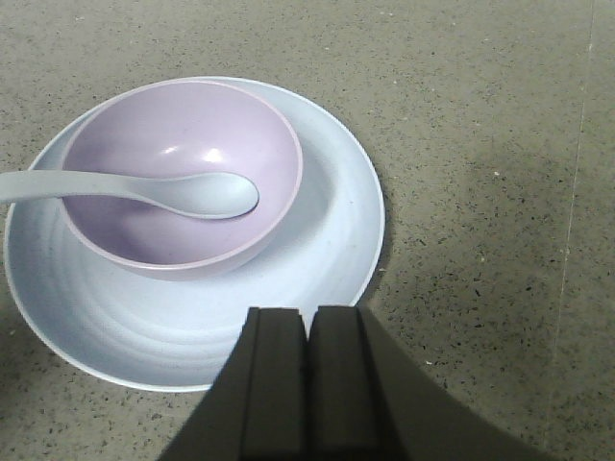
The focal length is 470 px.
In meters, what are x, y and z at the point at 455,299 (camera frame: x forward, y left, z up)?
(0.295, -0.090, -0.051)

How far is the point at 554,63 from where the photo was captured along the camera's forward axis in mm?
427

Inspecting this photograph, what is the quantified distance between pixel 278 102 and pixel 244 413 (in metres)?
0.292

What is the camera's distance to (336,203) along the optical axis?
313mm

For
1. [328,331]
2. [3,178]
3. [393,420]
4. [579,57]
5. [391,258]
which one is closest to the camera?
[393,420]

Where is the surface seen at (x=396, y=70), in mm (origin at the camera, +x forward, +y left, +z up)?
(411, -75, 126)

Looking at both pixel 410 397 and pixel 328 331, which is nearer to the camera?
pixel 410 397

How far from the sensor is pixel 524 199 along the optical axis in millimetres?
341

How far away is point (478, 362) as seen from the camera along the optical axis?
0.274 metres

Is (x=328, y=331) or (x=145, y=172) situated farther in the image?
(x=145, y=172)

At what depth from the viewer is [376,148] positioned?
0.359 metres

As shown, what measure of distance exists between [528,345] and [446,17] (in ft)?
1.045

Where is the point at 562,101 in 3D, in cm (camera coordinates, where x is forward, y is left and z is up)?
(40.0, -21.0, 9.6)

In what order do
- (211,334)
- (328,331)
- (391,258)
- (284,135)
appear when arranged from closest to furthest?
(328,331)
(211,334)
(284,135)
(391,258)

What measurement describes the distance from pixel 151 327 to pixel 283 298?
7.5 centimetres

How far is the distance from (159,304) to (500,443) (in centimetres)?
23.6

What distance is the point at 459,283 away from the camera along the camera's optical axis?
30.1cm

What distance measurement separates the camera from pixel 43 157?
30.0 cm

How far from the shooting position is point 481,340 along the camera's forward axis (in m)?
0.282

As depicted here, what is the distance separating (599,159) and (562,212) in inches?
2.60

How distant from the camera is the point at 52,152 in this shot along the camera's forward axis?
30.6 cm

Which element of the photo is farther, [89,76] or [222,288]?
[89,76]

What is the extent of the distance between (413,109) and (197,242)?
20.5 centimetres
